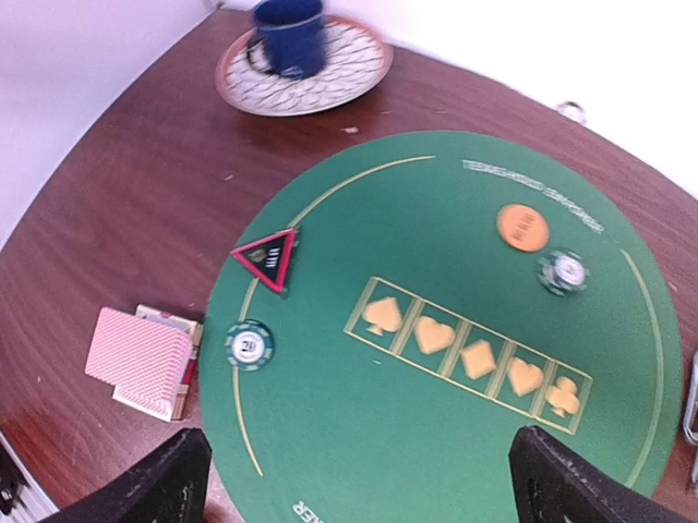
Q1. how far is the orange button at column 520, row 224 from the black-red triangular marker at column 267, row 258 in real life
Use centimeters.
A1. roughly 24.3 cm

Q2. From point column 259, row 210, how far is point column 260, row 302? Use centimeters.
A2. roughly 9.4 cm

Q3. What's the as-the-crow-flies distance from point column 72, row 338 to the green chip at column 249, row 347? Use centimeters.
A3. roughly 21.1 cm

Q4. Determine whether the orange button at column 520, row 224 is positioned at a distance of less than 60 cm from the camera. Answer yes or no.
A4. yes

